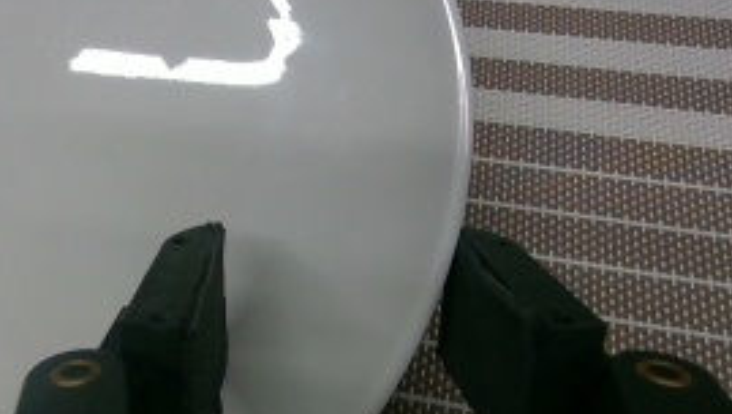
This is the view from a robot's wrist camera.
What's the depth of the mat located at column 665, row 110 in this frame? (Unit: inches)
About 6.6 in
Is the spot at pixel column 567, row 107 farther from the camera than the spot at pixel column 273, row 314? (Y/N)
Y
Tell me how far into the scene the spot at pixel column 20, row 126 sits, measured from the camera. (Unit: inches)
About 4.9 in
Is the spot at pixel column 178, row 271 nearer the camera than the spot at pixel column 649, row 34, or is it the reverse?
The spot at pixel column 178, row 271
So how far is the spot at pixel column 273, row 314 from the mat located at column 665, row 110? (Unit: inches)
About 4.9 in
Depth estimate for the spot at pixel column 502, row 126, please. (Unit: inches)
About 6.5 in
How distant is the spot at pixel column 20, row 126 from the spot at pixel column 502, row 126? (Unit: inches)
About 4.7 in
Distance between the spot at pixel column 401, row 50 and the spot at pixel column 567, row 107 please
(Unit: inches)
About 3.0 in
